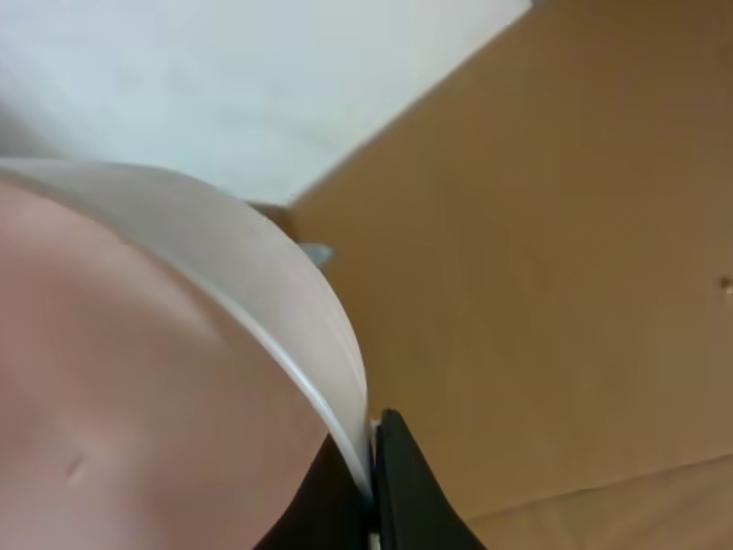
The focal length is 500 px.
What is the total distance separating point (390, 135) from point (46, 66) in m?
0.328

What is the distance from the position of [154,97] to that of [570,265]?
366 millimetres

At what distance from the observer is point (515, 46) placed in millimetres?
467

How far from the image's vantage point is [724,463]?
0.379 meters

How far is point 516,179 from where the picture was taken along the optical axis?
1.518 feet

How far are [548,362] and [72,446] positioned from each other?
0.393m

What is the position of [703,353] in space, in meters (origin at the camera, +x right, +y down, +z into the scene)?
(0.262, 0.061, 0.386)

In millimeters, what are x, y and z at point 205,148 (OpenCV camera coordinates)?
(-148, -115, 451)

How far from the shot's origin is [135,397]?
0.149 metres

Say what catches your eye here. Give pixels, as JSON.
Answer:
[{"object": "white bowl", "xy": [104, 352]}]

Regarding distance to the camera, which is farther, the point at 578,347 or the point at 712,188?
the point at 578,347

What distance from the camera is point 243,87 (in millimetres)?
405

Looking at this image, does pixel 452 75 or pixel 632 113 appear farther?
pixel 452 75

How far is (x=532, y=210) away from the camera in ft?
1.493

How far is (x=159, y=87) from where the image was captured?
361 mm

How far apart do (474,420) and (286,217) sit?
321 mm

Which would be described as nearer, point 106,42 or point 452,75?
point 106,42

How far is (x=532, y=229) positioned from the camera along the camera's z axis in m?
0.455
